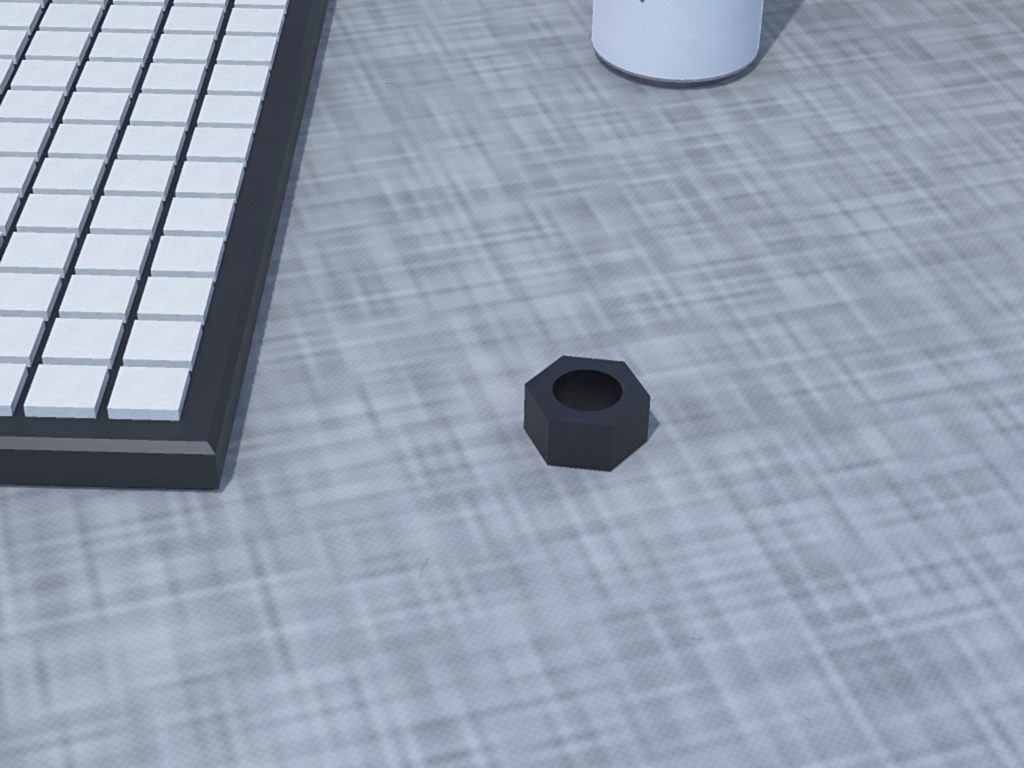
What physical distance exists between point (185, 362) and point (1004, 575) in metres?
0.192

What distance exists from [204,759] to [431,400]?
124 millimetres

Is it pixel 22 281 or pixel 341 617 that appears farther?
pixel 22 281

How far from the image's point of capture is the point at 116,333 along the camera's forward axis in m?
0.463

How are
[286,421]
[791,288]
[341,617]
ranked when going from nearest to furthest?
[341,617]
[286,421]
[791,288]

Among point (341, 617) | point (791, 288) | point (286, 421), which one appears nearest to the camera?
point (341, 617)

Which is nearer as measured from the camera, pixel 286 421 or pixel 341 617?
pixel 341 617

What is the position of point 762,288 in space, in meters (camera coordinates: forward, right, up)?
(0.514, 0.066, 0.025)

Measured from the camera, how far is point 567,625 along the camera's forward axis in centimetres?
41.0

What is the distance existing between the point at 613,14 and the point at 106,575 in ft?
0.861

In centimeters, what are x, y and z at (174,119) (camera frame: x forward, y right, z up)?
(54.8, -9.5, 7.5)

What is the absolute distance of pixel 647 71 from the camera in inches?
23.54

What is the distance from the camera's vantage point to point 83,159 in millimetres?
529

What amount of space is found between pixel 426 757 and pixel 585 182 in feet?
0.733

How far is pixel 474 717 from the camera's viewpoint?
38.8 centimetres

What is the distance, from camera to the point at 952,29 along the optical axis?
2.098ft

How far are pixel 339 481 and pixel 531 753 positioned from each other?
94 millimetres

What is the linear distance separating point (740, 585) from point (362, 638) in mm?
83

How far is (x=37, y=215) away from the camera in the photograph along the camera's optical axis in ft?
1.658

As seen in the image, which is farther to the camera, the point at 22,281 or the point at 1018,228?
the point at 1018,228

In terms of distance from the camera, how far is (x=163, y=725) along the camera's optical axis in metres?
0.385

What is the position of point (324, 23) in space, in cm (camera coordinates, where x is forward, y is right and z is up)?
(63.6, -6.1, 11.8)

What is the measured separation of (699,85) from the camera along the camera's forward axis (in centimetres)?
60.3
